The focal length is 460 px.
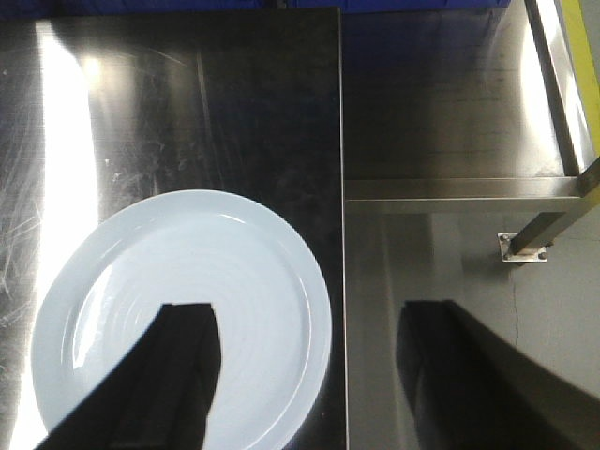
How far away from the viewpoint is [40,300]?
1.019 feet

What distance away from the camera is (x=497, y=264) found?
1.105 metres

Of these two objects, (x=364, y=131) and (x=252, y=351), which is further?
(x=364, y=131)

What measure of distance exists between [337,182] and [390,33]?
742 millimetres

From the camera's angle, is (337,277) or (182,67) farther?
(182,67)

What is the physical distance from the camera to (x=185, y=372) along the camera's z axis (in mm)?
87

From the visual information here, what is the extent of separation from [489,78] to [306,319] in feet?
2.534

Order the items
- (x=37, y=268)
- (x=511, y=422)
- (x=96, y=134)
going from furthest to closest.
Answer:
(x=96, y=134) → (x=37, y=268) → (x=511, y=422)

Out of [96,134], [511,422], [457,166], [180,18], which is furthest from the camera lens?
[457,166]

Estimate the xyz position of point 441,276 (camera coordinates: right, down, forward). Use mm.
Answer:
(335, 161, 1108)

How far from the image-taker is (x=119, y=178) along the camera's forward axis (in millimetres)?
352

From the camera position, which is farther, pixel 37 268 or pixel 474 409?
pixel 37 268

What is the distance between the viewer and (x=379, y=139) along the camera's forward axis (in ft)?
2.800

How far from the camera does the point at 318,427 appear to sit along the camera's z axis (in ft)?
0.883

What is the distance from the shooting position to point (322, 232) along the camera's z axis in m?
0.319

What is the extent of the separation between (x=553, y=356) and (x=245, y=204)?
955mm

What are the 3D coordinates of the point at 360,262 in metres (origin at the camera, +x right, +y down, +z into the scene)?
(0.149, 0.132, 1.146)

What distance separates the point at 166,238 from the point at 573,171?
0.722m

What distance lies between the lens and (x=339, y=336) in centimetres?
28.7

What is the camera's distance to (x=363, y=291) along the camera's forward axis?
1.112 metres

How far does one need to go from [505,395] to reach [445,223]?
3.732 feet

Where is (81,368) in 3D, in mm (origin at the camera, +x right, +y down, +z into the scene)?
(-140, 103, 299)

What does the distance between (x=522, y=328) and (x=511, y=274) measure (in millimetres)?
126
